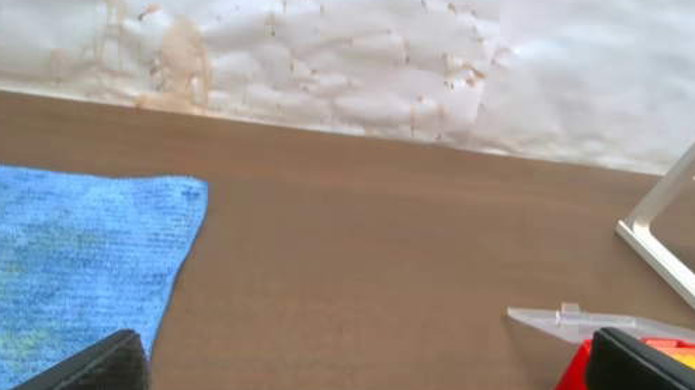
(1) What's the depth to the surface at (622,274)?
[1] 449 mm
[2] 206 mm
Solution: [1]
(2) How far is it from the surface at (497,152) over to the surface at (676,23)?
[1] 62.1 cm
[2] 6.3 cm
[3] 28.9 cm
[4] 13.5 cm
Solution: [3]
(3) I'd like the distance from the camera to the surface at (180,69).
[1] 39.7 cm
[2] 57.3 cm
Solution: [2]
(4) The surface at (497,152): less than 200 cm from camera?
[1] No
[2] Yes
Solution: [2]
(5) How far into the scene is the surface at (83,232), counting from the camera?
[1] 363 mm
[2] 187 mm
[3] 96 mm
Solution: [1]
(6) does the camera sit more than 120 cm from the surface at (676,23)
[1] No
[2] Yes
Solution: [1]
